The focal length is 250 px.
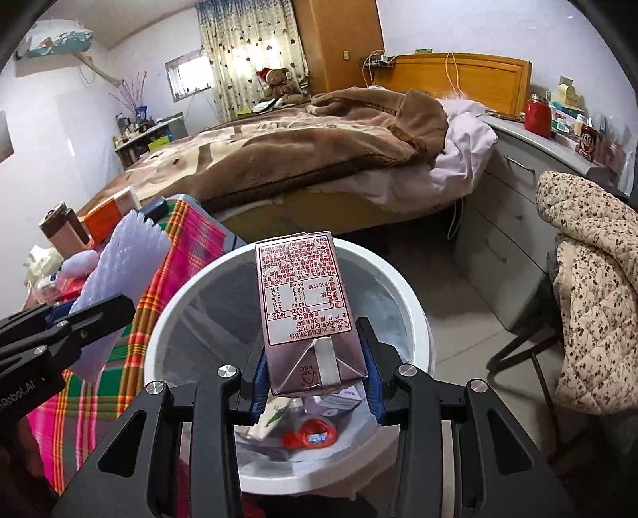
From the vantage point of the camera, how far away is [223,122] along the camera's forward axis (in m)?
2.202

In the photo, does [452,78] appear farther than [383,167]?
Yes

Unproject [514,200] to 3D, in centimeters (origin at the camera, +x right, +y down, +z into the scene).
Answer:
(52.2, -16.4, 46.0)

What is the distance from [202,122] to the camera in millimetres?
2201

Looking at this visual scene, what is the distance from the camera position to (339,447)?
0.194m

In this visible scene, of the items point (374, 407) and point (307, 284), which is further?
point (307, 284)

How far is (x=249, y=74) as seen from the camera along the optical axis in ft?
6.325

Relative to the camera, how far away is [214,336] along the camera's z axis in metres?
0.259

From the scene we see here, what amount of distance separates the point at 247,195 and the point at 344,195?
253mm

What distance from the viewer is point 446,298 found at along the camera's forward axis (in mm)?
740

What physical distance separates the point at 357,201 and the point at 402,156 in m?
0.171

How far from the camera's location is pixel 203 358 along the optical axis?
23.5 centimetres

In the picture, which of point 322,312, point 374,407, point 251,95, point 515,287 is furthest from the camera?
point 251,95

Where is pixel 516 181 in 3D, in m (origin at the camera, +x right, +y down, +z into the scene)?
(0.511, -0.207, 0.430)

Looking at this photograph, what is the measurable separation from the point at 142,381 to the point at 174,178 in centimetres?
84.3

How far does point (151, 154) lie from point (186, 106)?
1.118 m

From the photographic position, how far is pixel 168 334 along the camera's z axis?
200 mm
